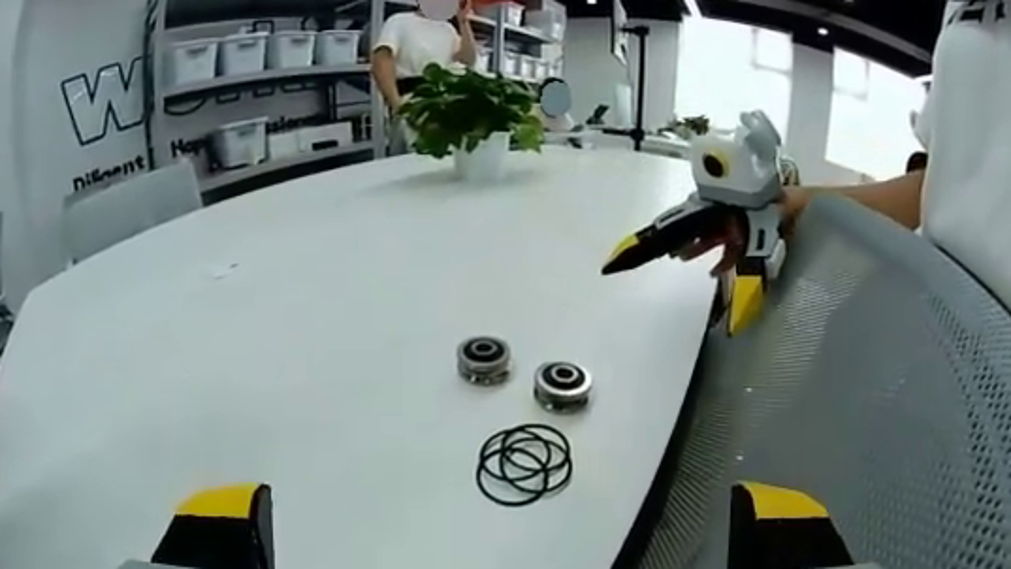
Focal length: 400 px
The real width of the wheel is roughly 1.5 inches.
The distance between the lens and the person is 60.3 inches.
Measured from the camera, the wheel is 11.7 inches away.
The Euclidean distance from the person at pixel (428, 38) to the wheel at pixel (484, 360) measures 72.9 inches.
